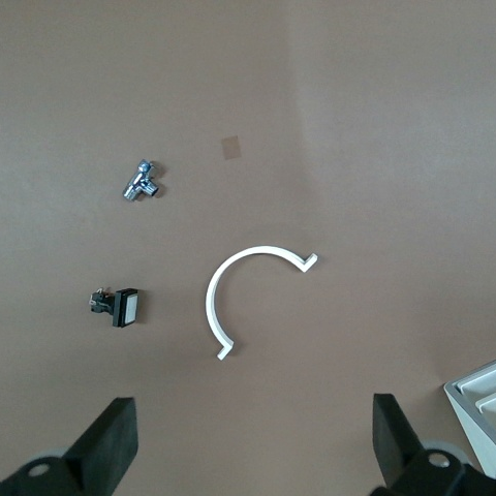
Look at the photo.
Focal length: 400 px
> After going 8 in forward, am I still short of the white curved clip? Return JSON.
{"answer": true}
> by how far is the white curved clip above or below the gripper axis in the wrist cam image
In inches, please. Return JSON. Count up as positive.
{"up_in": 1.2}
